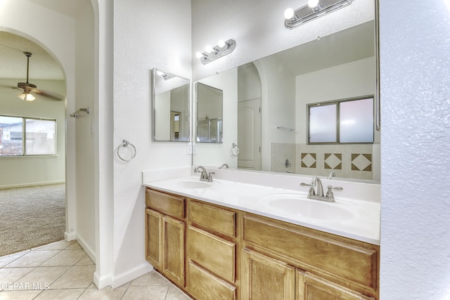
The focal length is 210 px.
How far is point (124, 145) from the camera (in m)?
1.683
